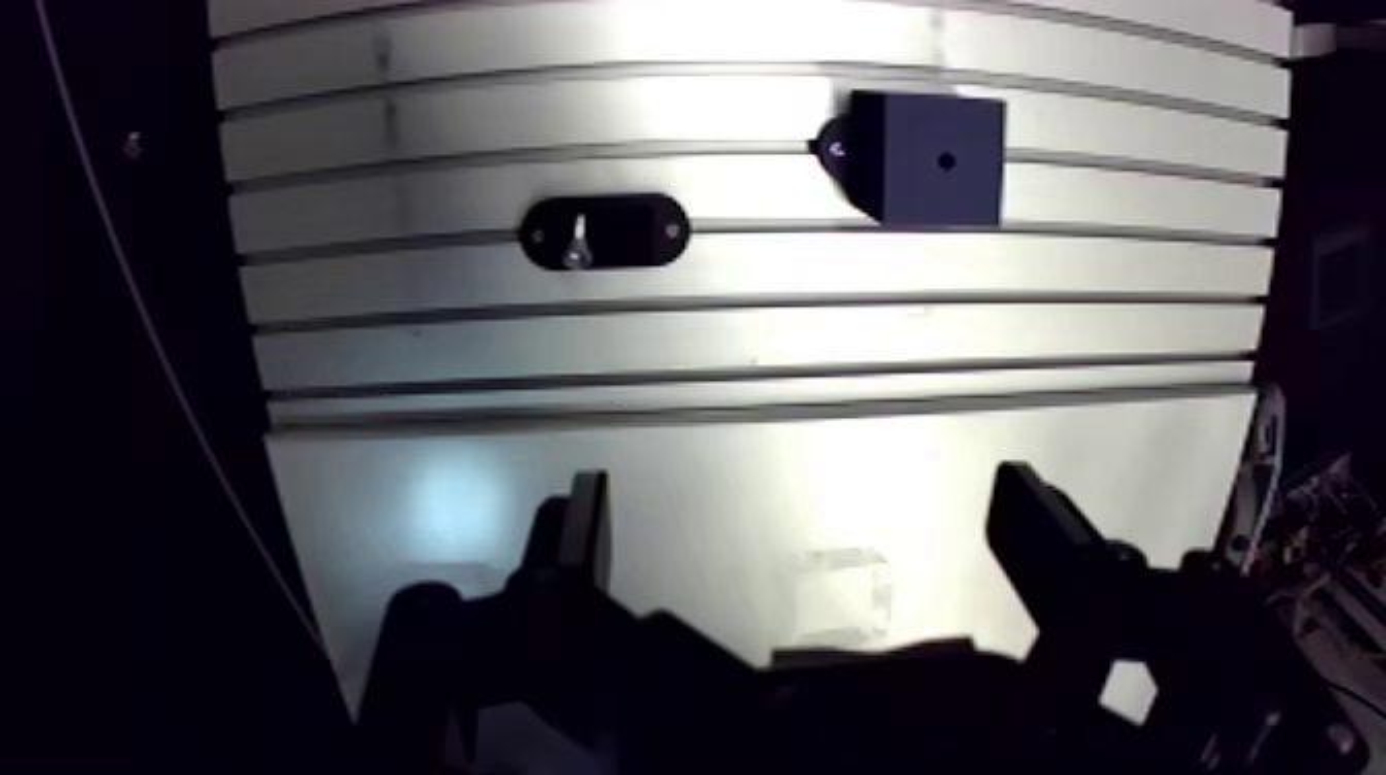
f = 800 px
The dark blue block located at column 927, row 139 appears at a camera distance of 40 centimeters.
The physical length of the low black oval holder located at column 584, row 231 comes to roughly 11 centimeters.
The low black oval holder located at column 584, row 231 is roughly 4 centimeters across.
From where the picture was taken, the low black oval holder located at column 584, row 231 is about 47 centimeters away.
